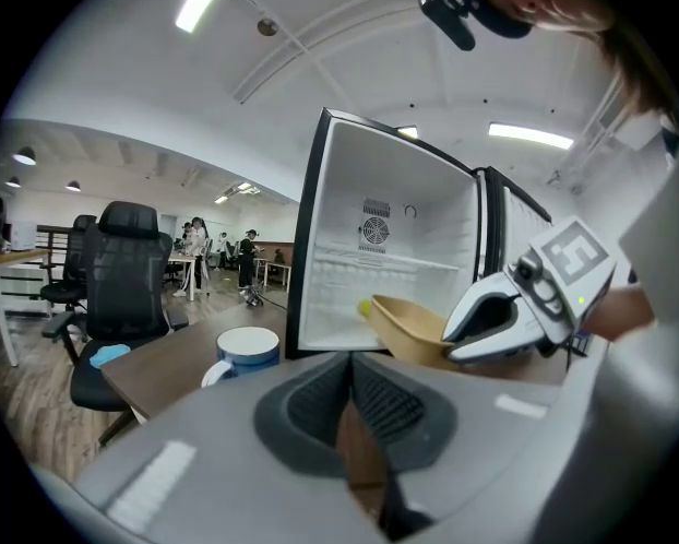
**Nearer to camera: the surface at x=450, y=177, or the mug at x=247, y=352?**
That would be the mug at x=247, y=352.

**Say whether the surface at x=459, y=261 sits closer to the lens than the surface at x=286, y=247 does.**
yes

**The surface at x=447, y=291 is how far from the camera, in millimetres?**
Maybe 398 mm.

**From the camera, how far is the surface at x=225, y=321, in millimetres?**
406 mm or so.

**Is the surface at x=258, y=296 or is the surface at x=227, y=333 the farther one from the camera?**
The surface at x=258, y=296 is further.

